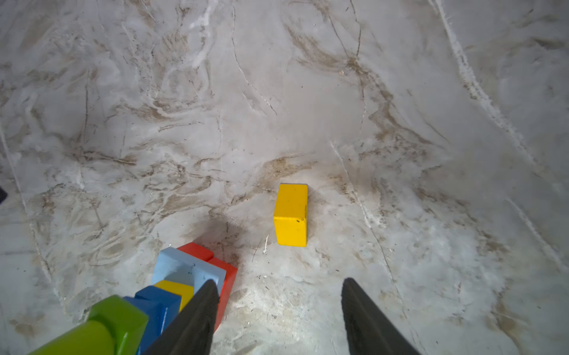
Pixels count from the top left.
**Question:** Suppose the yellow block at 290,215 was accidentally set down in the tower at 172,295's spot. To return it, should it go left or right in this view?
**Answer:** right

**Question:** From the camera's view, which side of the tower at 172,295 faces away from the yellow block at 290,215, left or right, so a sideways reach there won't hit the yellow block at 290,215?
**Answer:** left

